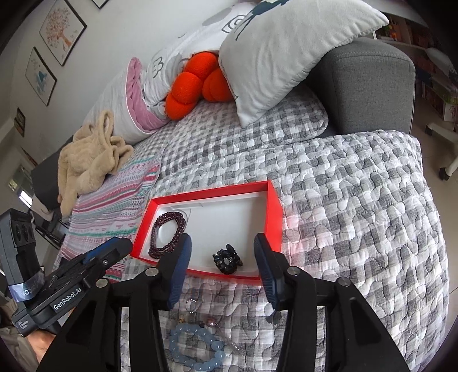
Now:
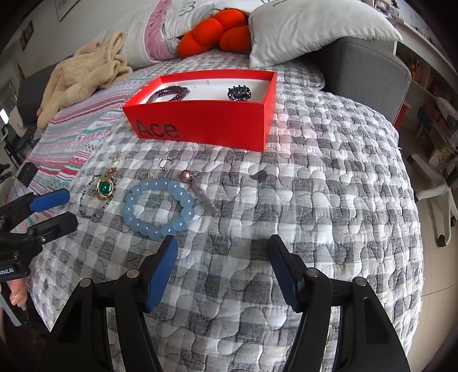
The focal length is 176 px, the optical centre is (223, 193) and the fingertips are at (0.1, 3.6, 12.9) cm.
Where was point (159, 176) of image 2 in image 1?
[189, 320]
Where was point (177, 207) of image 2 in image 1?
[210, 348]
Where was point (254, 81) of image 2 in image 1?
[248, 198]
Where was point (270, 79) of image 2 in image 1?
[266, 189]
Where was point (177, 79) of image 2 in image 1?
[170, 201]
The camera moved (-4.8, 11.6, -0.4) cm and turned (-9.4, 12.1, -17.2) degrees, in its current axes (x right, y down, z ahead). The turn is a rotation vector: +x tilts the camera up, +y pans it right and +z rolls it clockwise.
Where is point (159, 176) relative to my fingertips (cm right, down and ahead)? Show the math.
Same point in image 1: (189, 320)
Lens distortion: too large to triangulate
Depth by eye: about 17.7 cm
Right of the camera: about -6.9 cm
Down from the camera: about -1.7 cm
From the fingertips = (right, down, depth) - fingertips = (-6.9, -1.7, 17.7) - (0.1, 3.6, 12.9) = (-7.0, -5.3, 4.8) cm
Would the fingertips close on that exact spot? no
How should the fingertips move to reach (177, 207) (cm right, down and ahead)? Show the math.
Same point in image 1: (210, 348)
Lens distortion: too large to triangulate
Depth by eye: about 15.3 cm
Right of the camera: about -4.2 cm
Down from the camera: about 1.3 cm
From the fingertips = (right, down, depth) - fingertips = (-4.2, 1.3, 15.3) - (0.1, 3.6, 12.9) = (-4.3, -2.3, 2.4) cm
Would the fingertips close on that exact spot? no
